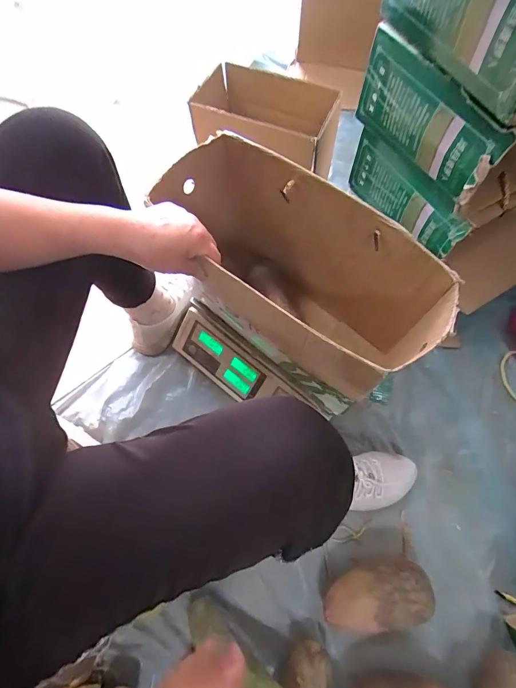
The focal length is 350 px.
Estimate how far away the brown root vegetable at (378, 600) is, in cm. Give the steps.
Endpoints: (322, 601), (435, 601)
Physical size ≈ 17.2 cm
Size in pixels = 435 - 322 = 113 px
Distance = focal length × physical size / size in pixels = 350 × 17.2 / 113 = 53.3 cm
